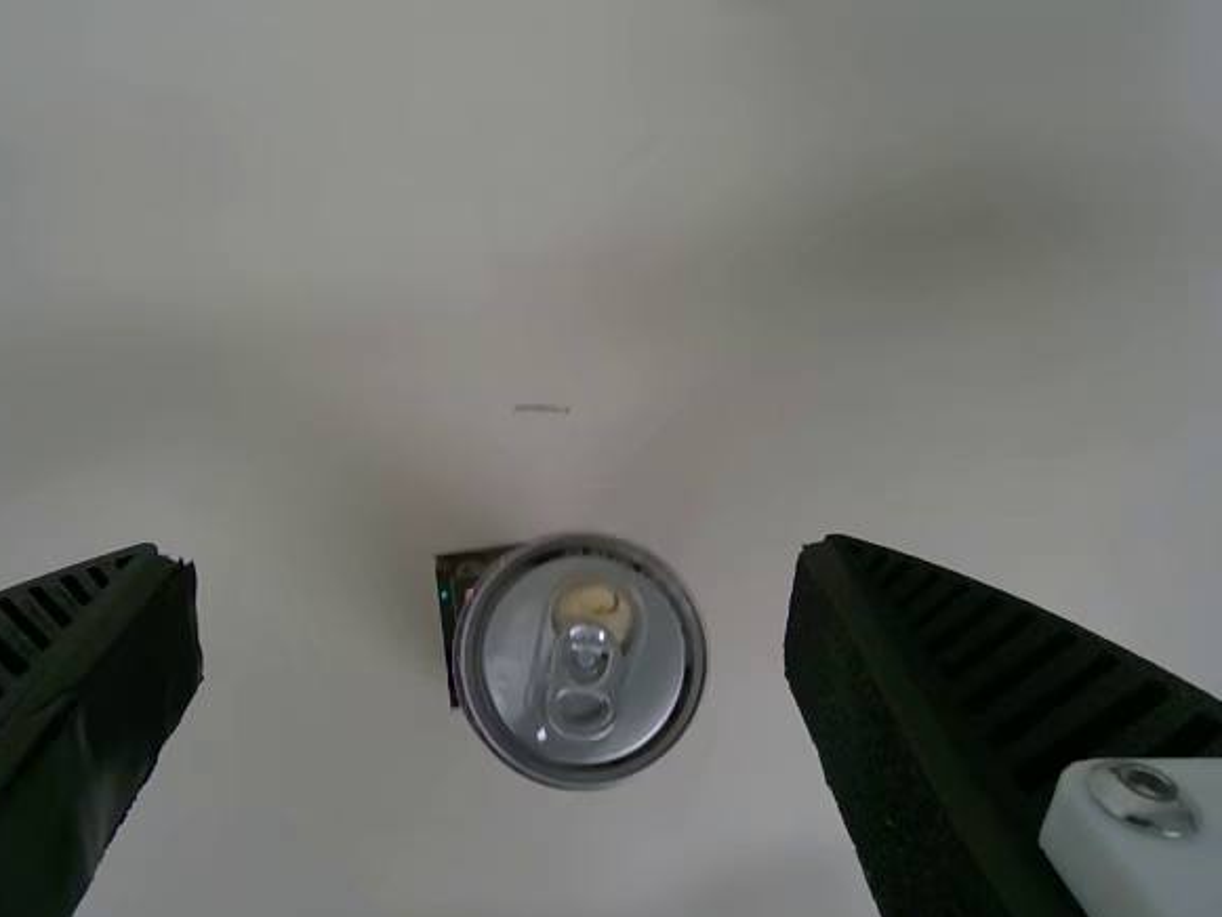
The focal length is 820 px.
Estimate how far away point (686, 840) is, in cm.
31.8
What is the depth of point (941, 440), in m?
0.362
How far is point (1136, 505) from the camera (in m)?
0.365
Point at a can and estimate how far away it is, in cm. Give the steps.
Location: (579, 653)
Opposite edges: (455, 661), (705, 661)
Span in pixels = 705 - 455 = 250 px
Physical span: about 5.6 cm
Distance = focal length * physical span / span in pixels = 820 * 5.6 / 250 = 18.4 cm
